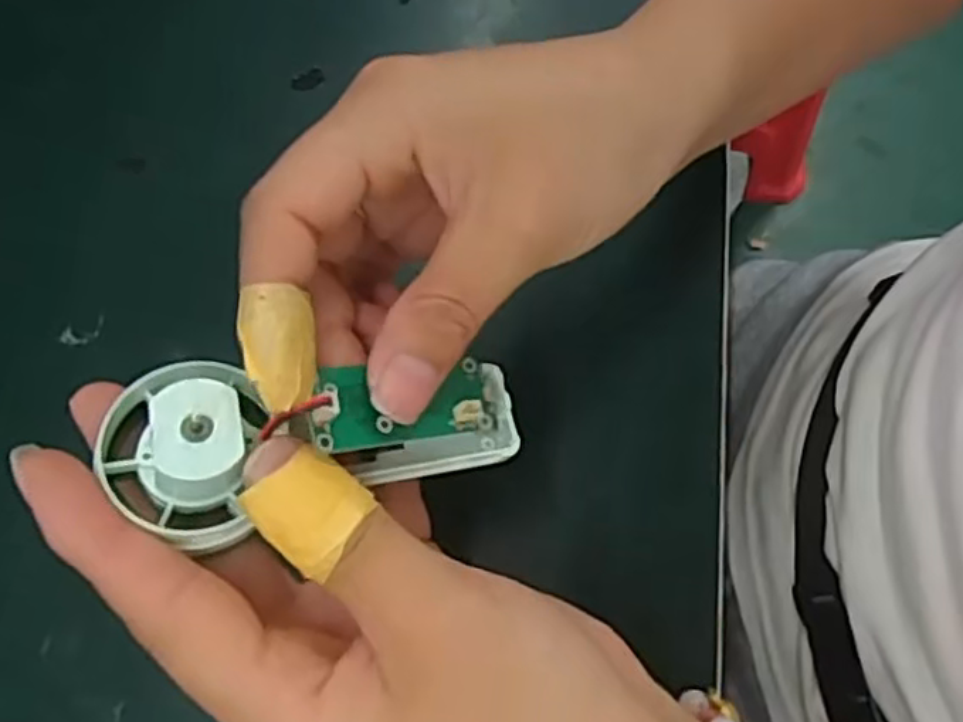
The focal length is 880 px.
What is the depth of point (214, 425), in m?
0.182
